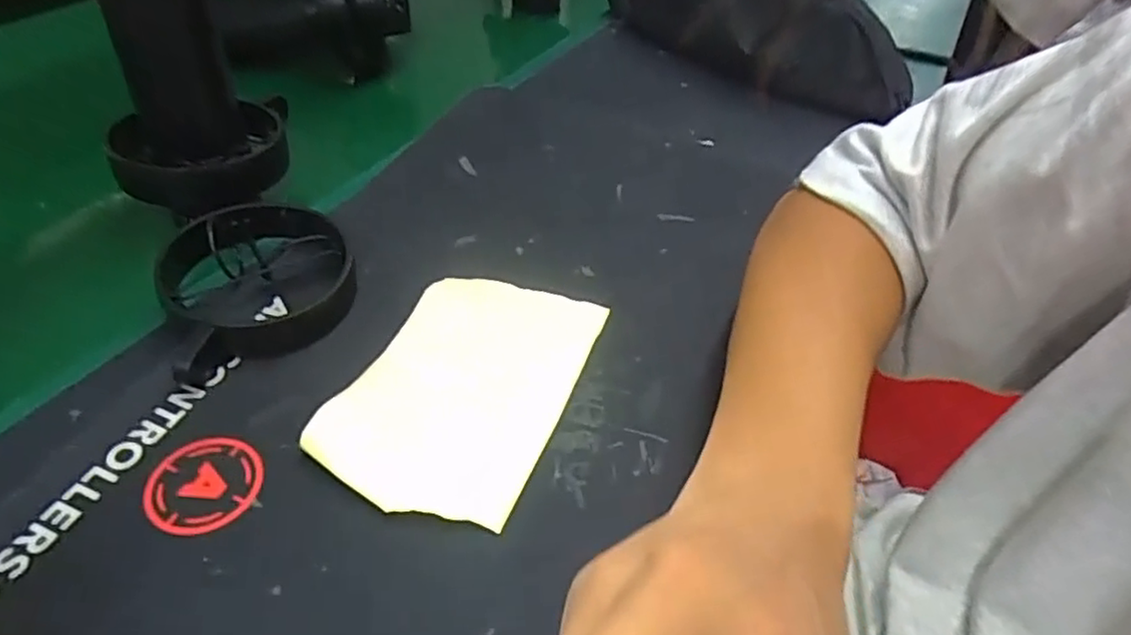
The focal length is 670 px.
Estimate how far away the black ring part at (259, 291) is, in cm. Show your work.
Opposite edges: (164, 311), (345, 243)
True span: about 10.6 cm
Span in the image = sqrt((345 - 164)^2 + (311 - 243)^2) = 193 px
Depth = focal length * true span / span in the image = 670 * 10.6 / 193 = 36.8 cm
